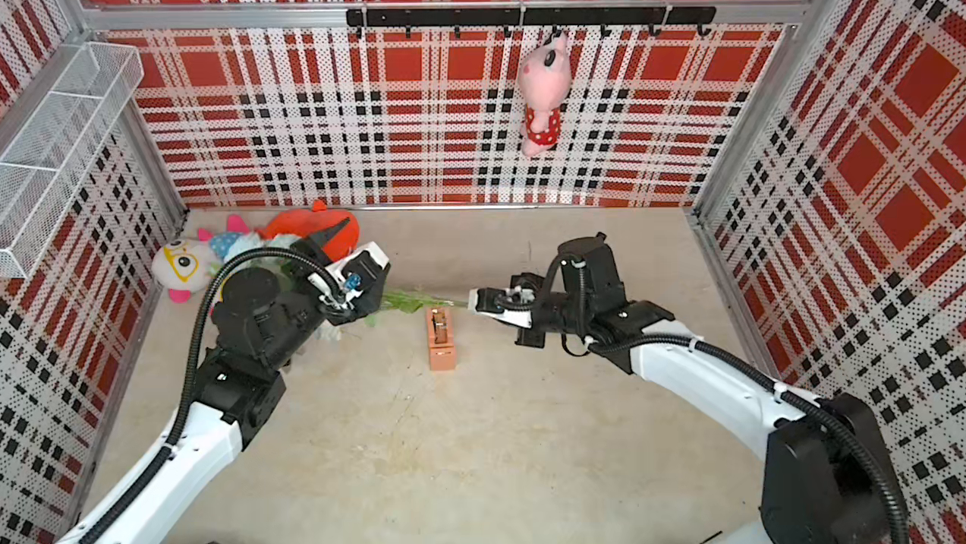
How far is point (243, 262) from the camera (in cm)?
57.6
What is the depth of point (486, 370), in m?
0.998
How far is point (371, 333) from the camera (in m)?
1.037
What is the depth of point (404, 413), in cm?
93.7
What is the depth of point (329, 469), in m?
0.881
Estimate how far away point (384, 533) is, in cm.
82.3
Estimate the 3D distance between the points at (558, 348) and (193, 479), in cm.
49.8
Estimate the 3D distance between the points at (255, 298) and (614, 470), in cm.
64.3
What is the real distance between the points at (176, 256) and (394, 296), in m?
0.496
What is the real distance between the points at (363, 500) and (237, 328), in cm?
44.7
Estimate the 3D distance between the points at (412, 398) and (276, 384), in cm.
41.0
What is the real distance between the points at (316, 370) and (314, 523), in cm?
25.4
